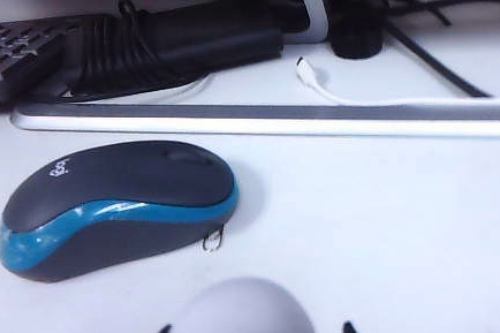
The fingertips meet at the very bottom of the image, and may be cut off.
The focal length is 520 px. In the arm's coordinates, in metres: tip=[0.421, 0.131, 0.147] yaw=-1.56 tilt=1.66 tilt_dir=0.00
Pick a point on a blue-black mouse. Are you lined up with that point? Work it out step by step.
Blue-black mouse: at (122, 203)
Where the gripper would land, going straight down: below the picture
Error right in the picture ≈ -0.070 m
Error up in the picture ≈ 0.098 m
Picture right, in the arm's axes = (cos(yaw), sin(yaw)) = (cos(-1.56), sin(-1.56)) = (0.011, -1.000)
Picture up, in the arm's axes = (-sin(yaw), cos(yaw)) = (1.000, 0.011)
Move = error right × picture right + error up × picture up = -0.070 × (0.011, -1.000) + 0.098 × (1.000, 0.011) = (0.097, 0.071) m
Goal = tip + move = (0.421, 0.131) + (0.097, 0.071) = (0.518, 0.202) m
Distance to move = √(0.097² + 0.071²) = 0.120 m
Lined up (within 0.02 m)? 0.120 ≥ 0.02, so no
